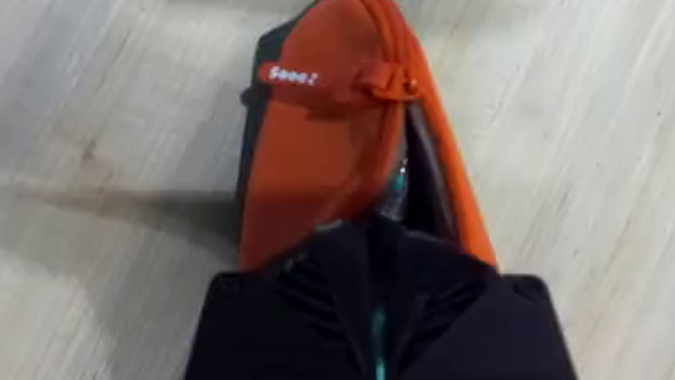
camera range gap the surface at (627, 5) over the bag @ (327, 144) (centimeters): 11.5
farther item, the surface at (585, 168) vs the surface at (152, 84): surface at (585, 168)
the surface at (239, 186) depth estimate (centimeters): 27.0
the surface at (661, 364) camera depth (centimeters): 34.9
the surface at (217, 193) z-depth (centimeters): 27.0
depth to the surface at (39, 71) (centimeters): 24.8
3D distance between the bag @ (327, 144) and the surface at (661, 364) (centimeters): 27.4
